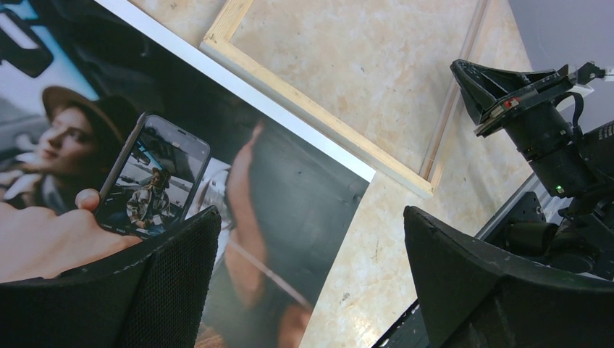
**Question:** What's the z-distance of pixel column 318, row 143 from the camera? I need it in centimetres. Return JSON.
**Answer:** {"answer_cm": 36.2}

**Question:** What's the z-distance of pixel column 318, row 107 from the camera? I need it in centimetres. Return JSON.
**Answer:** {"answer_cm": 36.6}

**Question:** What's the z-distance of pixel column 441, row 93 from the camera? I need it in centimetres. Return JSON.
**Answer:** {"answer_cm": 46.7}

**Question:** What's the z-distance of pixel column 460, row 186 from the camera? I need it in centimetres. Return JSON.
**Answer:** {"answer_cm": 47.5}

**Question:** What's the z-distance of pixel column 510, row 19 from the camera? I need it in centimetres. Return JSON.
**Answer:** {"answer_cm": 56.1}

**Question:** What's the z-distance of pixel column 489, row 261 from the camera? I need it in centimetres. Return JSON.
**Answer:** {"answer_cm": 8.4}

